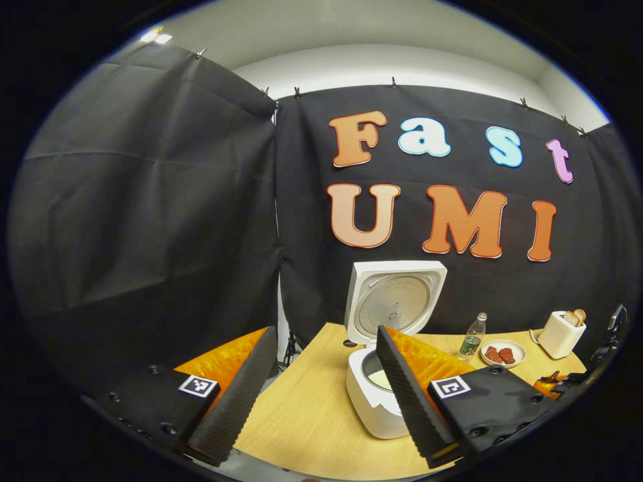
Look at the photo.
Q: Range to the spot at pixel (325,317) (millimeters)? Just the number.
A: 1065
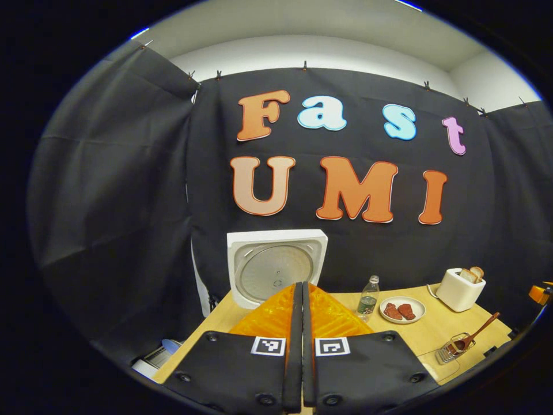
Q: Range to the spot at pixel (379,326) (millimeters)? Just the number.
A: 437
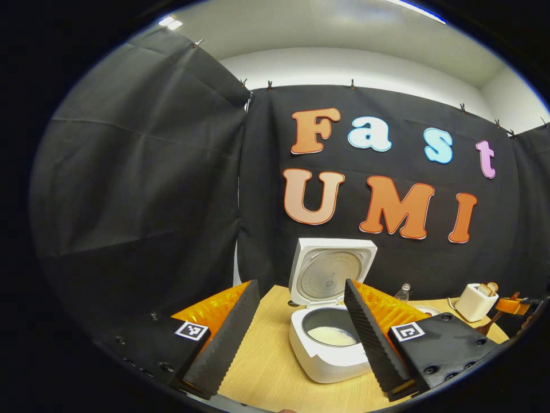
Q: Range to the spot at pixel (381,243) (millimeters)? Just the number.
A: 756
